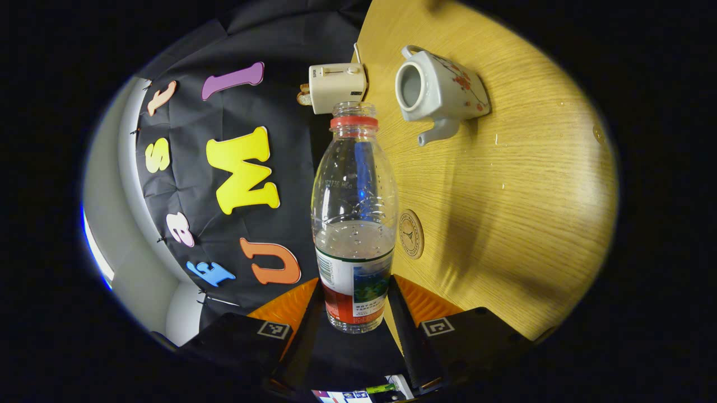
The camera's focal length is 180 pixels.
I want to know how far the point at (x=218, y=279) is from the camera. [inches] About 28.7in from the camera.
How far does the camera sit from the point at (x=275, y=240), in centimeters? About 66.9cm.
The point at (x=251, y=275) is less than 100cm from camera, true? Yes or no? Yes
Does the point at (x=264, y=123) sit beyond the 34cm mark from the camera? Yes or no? Yes
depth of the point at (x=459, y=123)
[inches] Approximately 5.6in.
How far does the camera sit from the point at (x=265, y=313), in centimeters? The depth is 7.9cm.
